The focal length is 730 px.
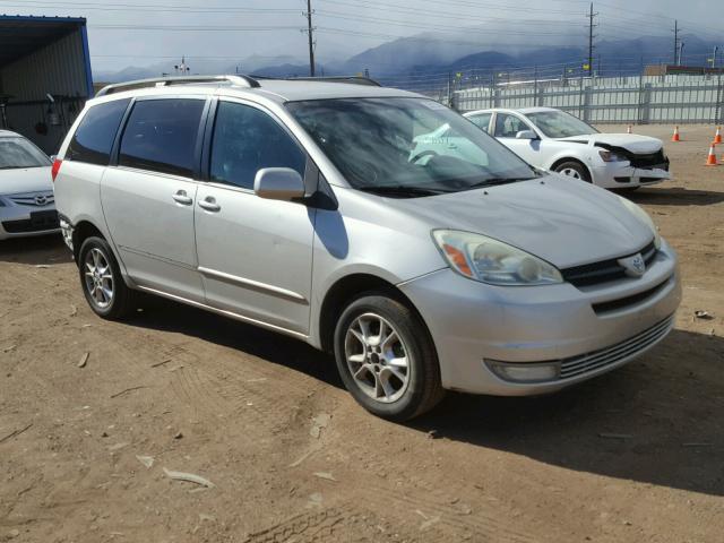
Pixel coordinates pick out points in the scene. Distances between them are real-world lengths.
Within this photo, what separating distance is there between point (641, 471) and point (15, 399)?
357 centimetres

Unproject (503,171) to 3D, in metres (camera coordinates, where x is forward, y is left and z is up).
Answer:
(4.65, -0.90, 0.63)

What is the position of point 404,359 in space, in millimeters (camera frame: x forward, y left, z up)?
(3711, -214, -443)

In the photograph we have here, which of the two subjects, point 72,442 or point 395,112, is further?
point 395,112

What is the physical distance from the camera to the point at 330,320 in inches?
160

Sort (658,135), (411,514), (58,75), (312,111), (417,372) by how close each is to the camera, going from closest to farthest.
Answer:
(411,514) < (417,372) < (312,111) < (58,75) < (658,135)

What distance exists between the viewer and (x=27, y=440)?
12.8ft

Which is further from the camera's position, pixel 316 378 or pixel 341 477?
pixel 316 378

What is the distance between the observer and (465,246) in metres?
3.51

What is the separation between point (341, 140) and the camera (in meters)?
4.26

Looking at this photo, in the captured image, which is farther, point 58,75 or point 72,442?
point 58,75

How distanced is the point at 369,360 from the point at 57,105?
58.4 ft

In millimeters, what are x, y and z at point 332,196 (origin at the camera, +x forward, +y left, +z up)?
(3957, 161, 405)

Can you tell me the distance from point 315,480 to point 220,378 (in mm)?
1471

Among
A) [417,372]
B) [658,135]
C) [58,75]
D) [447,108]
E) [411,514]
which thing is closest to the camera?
[411,514]

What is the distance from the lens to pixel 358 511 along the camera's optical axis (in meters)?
3.09

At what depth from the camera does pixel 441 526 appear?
297 centimetres

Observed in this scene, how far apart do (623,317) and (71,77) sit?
1796cm

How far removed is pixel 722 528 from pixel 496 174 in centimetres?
239

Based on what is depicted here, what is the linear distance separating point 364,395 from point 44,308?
386 cm

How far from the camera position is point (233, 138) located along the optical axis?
15.1ft

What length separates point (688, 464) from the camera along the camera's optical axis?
3.36 metres

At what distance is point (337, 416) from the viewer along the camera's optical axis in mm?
4000
